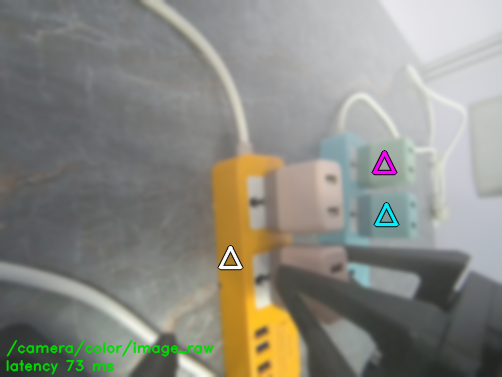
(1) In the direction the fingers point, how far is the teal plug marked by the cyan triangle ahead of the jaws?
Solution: about 14.5 centimeters
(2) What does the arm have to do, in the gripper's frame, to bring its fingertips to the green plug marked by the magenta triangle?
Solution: right: 14.6 centimeters; up: 1.4 centimeters; forward: 17.0 centimeters
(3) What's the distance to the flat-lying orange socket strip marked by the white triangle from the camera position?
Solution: about 17.1 centimeters
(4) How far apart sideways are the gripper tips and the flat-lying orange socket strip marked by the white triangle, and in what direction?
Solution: left: 0.3 centimeters
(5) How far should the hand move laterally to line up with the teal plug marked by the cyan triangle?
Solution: right: 14.4 centimeters
